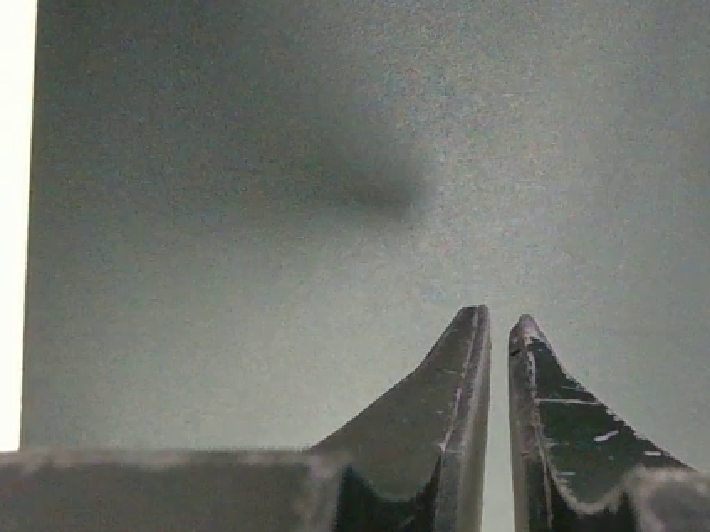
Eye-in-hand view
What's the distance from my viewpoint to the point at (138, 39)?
14.5 cm
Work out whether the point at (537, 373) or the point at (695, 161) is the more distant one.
the point at (695, 161)
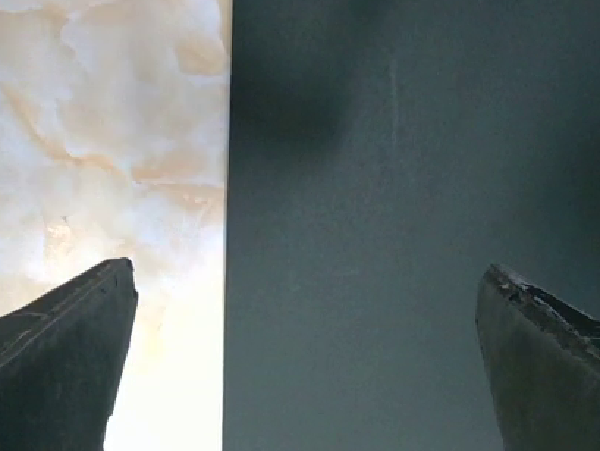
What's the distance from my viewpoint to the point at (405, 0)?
17.3 cm
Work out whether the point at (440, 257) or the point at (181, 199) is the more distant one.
the point at (440, 257)
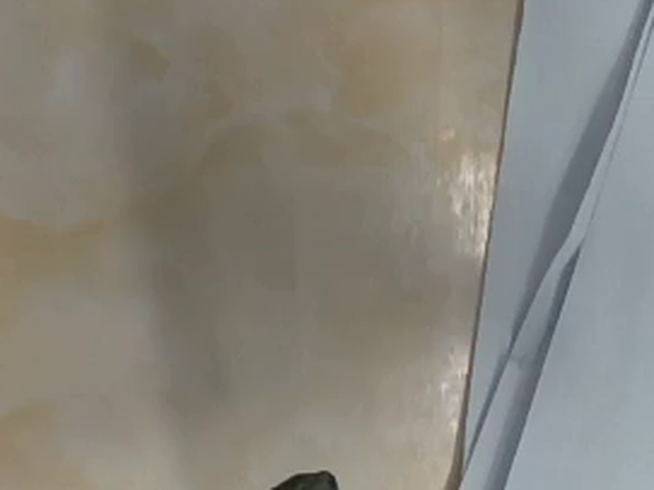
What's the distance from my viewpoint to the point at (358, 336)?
17.4 cm
